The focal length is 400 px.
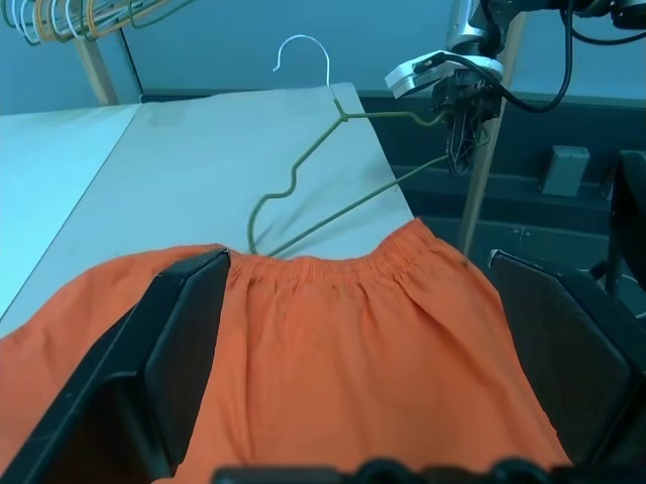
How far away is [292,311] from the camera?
0.303 meters

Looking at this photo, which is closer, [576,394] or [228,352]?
[576,394]

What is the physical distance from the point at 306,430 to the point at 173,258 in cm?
18.2

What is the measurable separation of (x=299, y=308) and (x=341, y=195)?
7.48 inches

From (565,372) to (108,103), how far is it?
2.782ft

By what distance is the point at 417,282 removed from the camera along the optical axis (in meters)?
0.313

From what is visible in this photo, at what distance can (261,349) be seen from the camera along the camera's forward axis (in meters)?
0.280

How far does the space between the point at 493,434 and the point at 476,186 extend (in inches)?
28.28

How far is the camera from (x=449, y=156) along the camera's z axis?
0.427 metres

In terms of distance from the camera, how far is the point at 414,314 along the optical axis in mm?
294

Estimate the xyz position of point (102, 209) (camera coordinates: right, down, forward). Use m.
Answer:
(-0.258, -0.041, 0.466)

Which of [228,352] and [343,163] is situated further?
[343,163]

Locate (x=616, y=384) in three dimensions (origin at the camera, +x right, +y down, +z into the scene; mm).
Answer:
(47, 23, 62)

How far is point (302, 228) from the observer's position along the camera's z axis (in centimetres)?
41.5

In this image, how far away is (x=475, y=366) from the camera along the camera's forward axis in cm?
25.8

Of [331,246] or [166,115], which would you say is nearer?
[331,246]

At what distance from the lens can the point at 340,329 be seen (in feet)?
0.933

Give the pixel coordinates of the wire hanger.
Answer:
(343, 117)
